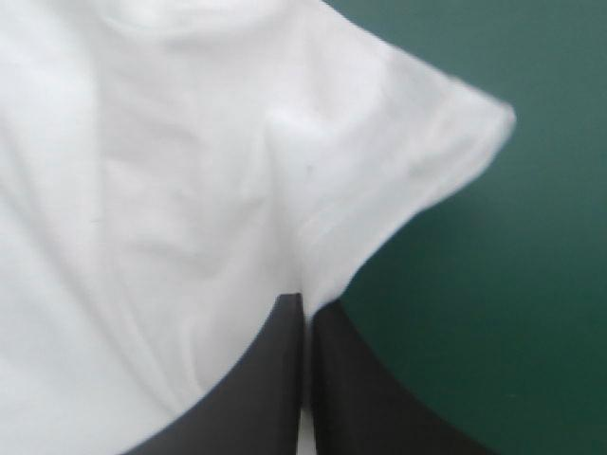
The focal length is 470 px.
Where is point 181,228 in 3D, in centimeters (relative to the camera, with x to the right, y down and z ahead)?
(-4.8, 0.9, 18.6)

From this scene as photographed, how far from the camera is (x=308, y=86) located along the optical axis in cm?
17.1

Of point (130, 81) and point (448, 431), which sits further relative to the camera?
point (130, 81)

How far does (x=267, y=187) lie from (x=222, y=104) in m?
0.035

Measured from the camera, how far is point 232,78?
0.172 meters

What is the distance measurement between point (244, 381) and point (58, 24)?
15.8 cm

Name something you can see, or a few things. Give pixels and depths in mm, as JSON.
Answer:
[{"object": "T-shirt", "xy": [172, 189], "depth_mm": 183}]

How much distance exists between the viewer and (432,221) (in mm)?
176

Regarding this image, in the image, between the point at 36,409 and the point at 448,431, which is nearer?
the point at 448,431

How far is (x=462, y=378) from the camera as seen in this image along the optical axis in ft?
0.619

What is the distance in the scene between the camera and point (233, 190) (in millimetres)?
180

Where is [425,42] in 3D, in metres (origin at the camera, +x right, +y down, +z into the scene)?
(0.042, -0.056, 0.161)

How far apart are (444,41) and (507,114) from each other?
34mm

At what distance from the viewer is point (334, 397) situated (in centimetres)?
7.5

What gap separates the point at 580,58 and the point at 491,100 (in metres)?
0.030

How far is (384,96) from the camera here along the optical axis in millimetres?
167

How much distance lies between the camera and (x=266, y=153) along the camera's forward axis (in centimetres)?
17.3
